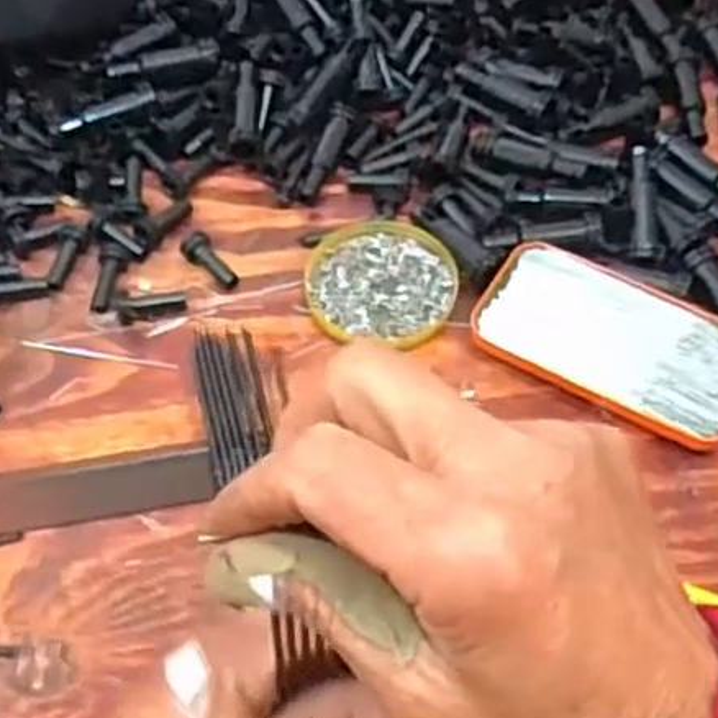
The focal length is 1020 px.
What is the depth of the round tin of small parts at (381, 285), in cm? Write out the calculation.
Endpoints: (303, 285), (459, 285)
Physical span: about 8.9 cm
Span in pixels = 459 - 303 = 156 px
Depth = focal length * physical span / span in pixels = 1020 * 8.9 / 156 = 58.2 cm
